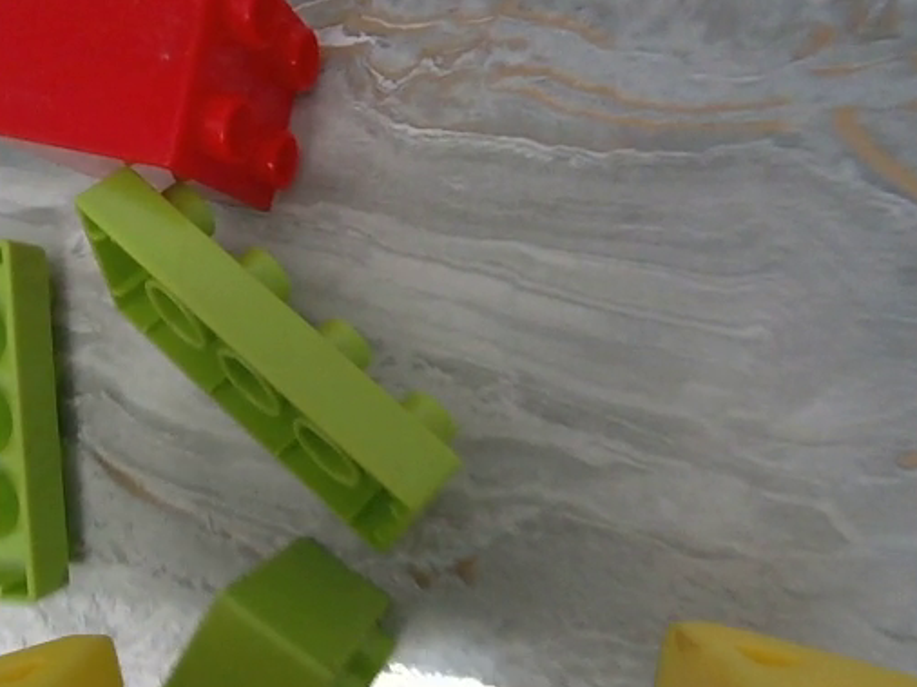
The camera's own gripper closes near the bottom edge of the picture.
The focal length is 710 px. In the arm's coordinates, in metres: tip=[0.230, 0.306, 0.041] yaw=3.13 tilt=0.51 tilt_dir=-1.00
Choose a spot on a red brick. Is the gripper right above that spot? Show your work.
Red brick: at (125, 51)
Going straight down, the gripper lands at: (434, 603)
Error right in the picture ≈ -0.032 m
Error up in the picture ≈ 0.082 m
Picture right, in the arm's axes = (cos(yaw), sin(yaw)) = (cos(3.13), sin(3.13)) = (-1.000, 0.012)
Picture up, in the arm's axes = (-sin(yaw), cos(yaw)) = (-0.012, -1.000)
Move = error right × picture right + error up × picture up = -0.032 × (-1.000, 0.012) + 0.082 × (-0.012, -1.000) = (0.031, -0.082) m
Target = tip + move = (0.230, 0.306) + (0.031, -0.082) = (0.261, 0.224) m
Distance to move = √(0.031² + (-0.082)²) = 0.088 m
Lined up (within 0.02 m)? 0.088 ≥ 0.02, so no
